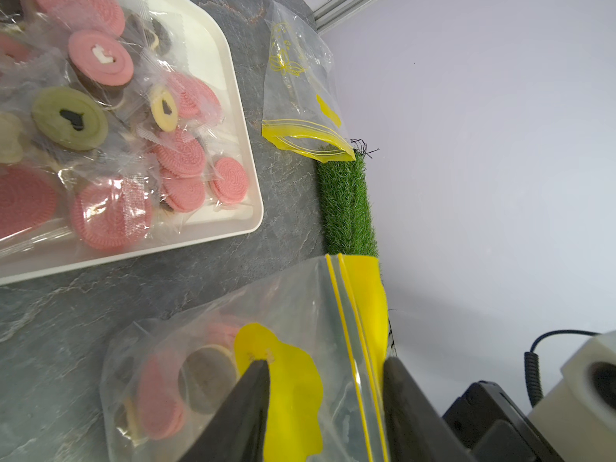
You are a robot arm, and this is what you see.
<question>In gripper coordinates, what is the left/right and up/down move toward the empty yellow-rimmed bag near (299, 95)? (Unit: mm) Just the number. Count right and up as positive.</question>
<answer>-29, 73</answer>
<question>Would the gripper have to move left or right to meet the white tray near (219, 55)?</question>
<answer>left</answer>
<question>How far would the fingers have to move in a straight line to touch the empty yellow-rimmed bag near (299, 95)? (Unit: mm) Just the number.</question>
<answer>363</answer>
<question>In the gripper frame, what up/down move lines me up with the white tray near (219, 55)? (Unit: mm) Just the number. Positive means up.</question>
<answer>115</answer>
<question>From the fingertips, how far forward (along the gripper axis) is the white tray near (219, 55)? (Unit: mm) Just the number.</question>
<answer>286</answer>
